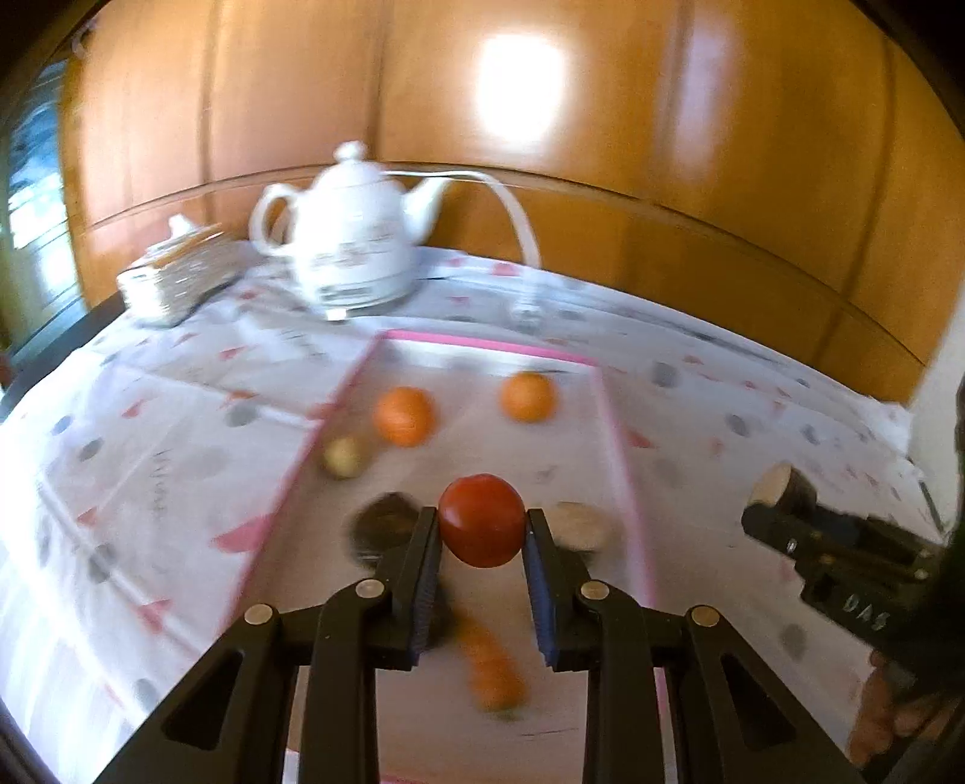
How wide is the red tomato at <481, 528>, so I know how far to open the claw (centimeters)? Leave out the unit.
2.7

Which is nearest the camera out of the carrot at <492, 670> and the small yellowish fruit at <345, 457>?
carrot

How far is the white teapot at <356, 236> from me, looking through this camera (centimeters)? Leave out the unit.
32.7

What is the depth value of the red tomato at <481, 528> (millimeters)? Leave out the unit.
108

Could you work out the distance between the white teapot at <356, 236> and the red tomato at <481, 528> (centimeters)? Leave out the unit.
33.4

